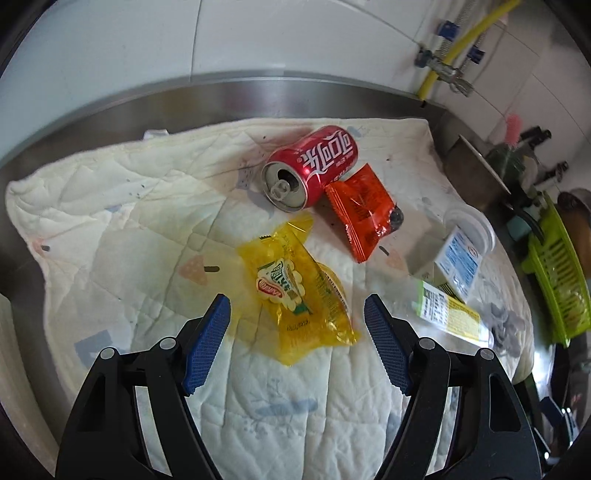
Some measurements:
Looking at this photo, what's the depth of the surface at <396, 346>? The camera is 7 centimeters from the surface at <396, 346>.
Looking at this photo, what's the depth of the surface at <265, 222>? The camera is 23 centimeters from the surface at <265, 222>.
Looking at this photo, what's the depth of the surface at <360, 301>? The camera is 21 centimeters from the surface at <360, 301>.
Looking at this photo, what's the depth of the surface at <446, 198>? The camera is 37 centimeters from the surface at <446, 198>.
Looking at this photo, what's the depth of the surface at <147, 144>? The camera is 14 centimeters from the surface at <147, 144>.
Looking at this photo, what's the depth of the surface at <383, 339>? The camera is 9 centimeters from the surface at <383, 339>.
